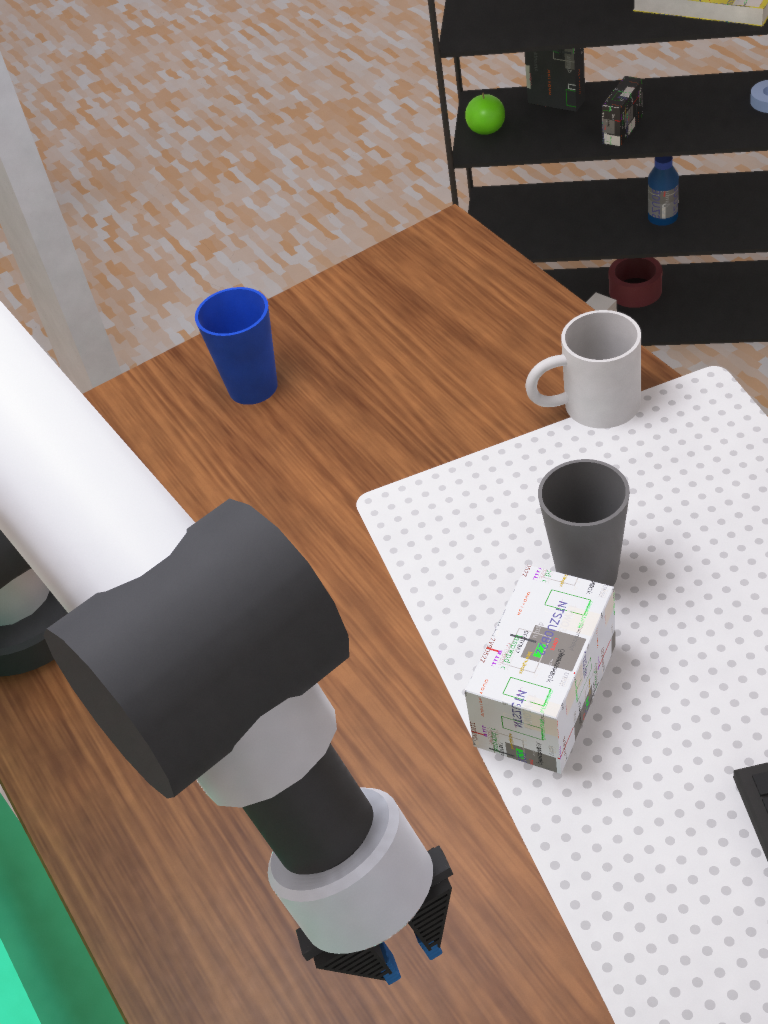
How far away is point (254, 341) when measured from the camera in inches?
48.53

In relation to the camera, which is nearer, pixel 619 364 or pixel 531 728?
pixel 531 728

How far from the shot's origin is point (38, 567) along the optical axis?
65.8cm

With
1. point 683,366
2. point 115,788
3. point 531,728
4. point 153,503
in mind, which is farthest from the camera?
point 683,366

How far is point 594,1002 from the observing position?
0.869m

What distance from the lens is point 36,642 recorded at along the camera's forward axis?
1091mm

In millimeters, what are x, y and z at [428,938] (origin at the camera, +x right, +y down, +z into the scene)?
(24, 228, 733)

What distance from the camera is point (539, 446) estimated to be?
1203 mm

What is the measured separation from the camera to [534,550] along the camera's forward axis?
1124 millimetres

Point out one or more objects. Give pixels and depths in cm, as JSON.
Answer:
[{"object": "box", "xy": [542, 668], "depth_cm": 95.7}, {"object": "cup", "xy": [585, 503], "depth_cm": 107.7}]

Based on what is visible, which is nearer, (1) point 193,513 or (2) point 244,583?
(2) point 244,583

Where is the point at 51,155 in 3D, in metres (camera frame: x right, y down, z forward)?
(-0.779, -0.835, 3.206)

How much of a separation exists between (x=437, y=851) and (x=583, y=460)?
405mm

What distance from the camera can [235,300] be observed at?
49.91 inches

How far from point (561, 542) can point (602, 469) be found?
0.066 metres

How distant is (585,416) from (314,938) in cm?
62.2

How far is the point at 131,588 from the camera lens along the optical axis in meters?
0.620

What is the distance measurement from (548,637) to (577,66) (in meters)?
1.523
